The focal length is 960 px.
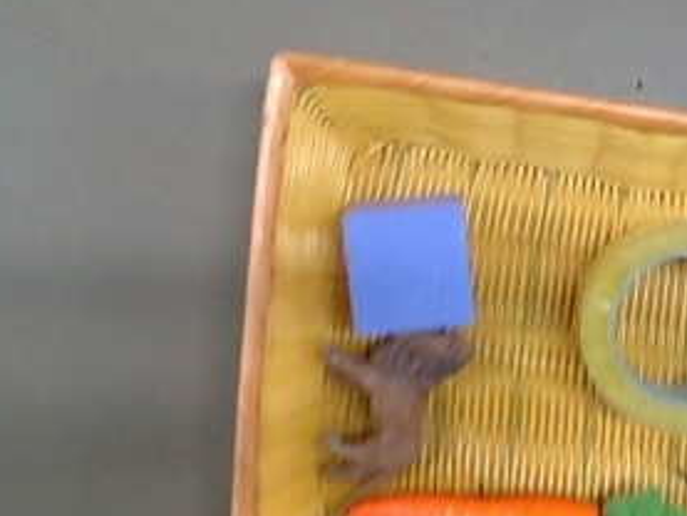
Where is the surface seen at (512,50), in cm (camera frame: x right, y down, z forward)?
(9.3, -11.2, 52.4)

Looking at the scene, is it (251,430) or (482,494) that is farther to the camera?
(482,494)

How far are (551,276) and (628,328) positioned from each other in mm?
52

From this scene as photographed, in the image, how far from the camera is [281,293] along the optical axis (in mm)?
490

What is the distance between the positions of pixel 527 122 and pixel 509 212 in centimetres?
6.6

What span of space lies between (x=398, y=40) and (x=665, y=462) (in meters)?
0.278

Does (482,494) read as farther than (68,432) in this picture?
No

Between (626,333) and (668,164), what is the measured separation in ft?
0.322

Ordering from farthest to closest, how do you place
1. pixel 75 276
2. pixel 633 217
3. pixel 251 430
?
pixel 75 276 → pixel 633 217 → pixel 251 430

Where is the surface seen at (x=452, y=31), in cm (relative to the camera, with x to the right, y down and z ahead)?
(6.0, -12.3, 52.8)

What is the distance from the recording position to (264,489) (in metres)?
0.494

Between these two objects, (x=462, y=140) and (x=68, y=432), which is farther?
(x=68, y=432)

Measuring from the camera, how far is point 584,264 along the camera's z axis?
0.524 metres

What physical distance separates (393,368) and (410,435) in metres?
0.040

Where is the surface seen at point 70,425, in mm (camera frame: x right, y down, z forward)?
(-153, 96, 569)

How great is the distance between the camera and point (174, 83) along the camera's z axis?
1.811 ft

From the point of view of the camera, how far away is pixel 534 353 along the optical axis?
530 millimetres

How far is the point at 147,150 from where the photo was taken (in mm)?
556

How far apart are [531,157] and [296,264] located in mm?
136

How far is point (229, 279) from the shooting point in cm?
55.2

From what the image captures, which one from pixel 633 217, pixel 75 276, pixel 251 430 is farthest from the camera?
pixel 75 276

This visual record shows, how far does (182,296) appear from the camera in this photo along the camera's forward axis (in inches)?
21.91

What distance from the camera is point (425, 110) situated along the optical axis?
481 millimetres
